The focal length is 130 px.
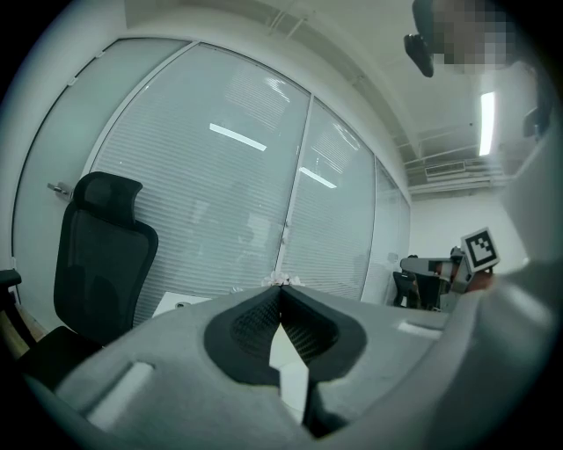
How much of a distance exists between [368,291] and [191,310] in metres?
1.77

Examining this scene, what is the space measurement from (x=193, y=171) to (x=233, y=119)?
374 millimetres

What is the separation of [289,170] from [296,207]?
23.1 centimetres

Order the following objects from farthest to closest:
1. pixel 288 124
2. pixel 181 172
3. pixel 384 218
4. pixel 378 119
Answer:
pixel 378 119, pixel 384 218, pixel 288 124, pixel 181 172

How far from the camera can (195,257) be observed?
1.730 ft

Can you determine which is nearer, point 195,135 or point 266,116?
point 195,135

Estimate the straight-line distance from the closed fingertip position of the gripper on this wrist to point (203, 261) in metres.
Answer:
0.58

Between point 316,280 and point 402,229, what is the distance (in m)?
2.39

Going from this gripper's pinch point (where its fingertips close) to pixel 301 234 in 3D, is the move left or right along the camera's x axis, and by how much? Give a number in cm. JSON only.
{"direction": "right", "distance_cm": 10.8}

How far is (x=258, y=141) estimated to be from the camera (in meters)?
0.68

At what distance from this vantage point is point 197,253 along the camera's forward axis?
532mm

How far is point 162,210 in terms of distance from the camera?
0.46m

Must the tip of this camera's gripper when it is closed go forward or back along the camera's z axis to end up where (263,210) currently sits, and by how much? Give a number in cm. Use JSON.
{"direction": "forward", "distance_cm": 58.2}

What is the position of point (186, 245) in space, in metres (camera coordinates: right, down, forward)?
(-0.426, 0.100, 0.509)

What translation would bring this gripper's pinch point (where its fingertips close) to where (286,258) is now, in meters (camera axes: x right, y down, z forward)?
(0.015, 0.151, 0.633)

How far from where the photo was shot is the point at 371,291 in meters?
1.33

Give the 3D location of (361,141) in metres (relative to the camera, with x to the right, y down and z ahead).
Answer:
(0.935, -0.976, 1.291)

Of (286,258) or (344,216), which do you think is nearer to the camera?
(286,258)

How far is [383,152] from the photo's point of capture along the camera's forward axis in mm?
1662

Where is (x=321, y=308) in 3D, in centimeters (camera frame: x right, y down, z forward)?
(2.3, 5.1, 6.9)

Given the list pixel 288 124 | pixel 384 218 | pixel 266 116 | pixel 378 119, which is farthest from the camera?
pixel 378 119

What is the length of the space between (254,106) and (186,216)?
2.502ft

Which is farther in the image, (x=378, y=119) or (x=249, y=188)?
(x=378, y=119)

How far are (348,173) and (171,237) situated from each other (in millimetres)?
1344

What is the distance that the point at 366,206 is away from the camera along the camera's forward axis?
48.42 inches

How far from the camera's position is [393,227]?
1710mm

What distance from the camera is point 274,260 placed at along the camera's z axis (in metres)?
0.71
